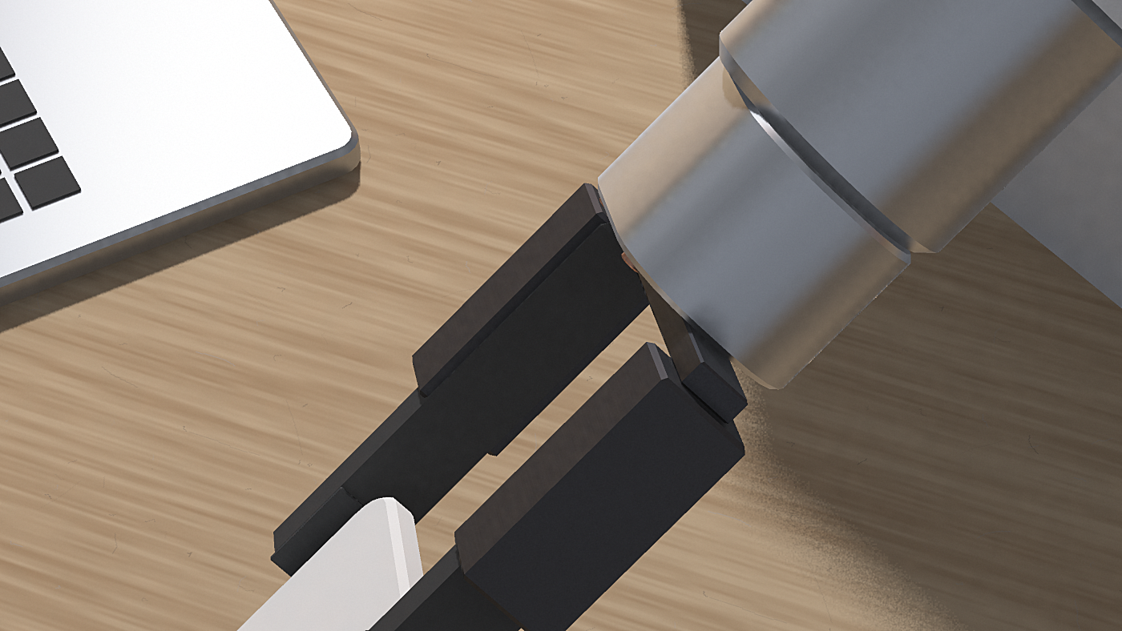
Guess how far point x=110, y=225 is from the lens. (in mm)
1275 mm.

Looking at this photo, what's the depth of point x=667, y=561? (in mm)
1191 mm.

Is point x=637, y=418 more remote from the camera than point x=778, y=619? (yes/no)
No.

From the viewpoint of this shot, is point x=552, y=246 under 400 mm away? (yes/no)
No.

